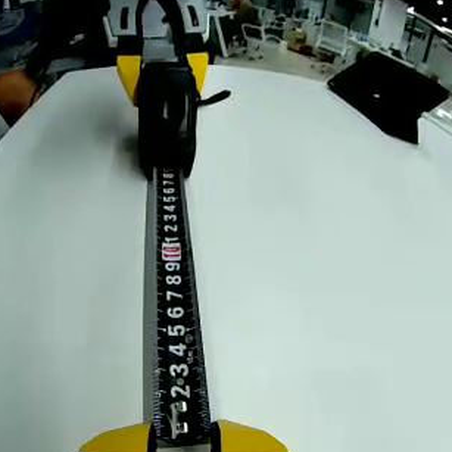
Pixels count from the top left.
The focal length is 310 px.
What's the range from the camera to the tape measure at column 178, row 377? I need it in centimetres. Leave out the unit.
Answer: 13.0
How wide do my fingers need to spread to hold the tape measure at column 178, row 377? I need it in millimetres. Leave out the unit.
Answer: 23
